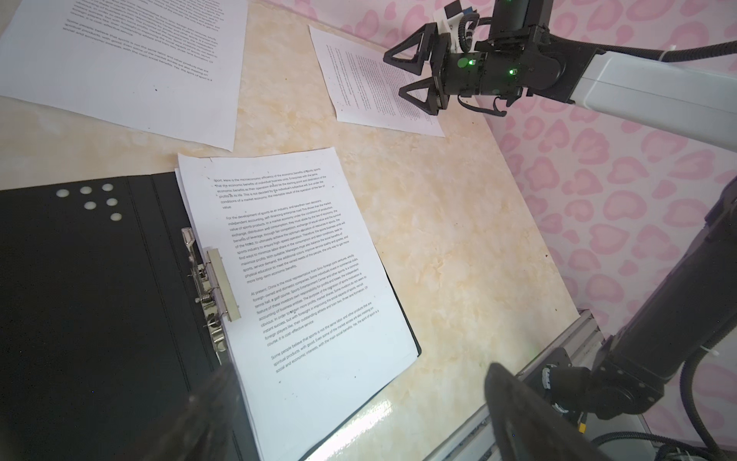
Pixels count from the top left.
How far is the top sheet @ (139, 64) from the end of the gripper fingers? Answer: 411 mm
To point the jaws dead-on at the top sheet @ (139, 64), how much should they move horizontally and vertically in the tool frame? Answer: 257 mm to the left and 115 mm up
